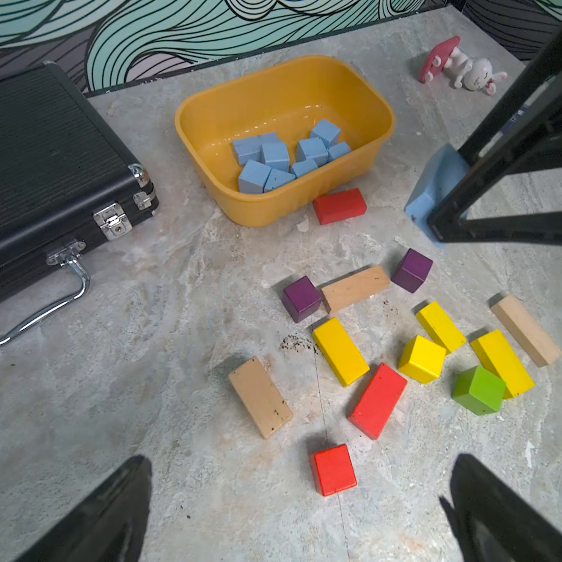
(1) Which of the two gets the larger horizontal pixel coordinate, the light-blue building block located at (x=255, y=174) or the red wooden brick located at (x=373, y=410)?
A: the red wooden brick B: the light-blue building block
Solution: A
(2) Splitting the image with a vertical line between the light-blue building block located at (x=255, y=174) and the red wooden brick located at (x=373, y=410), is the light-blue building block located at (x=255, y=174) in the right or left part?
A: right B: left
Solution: B
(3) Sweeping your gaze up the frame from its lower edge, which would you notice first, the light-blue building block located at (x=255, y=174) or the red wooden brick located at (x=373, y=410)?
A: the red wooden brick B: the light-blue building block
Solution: A
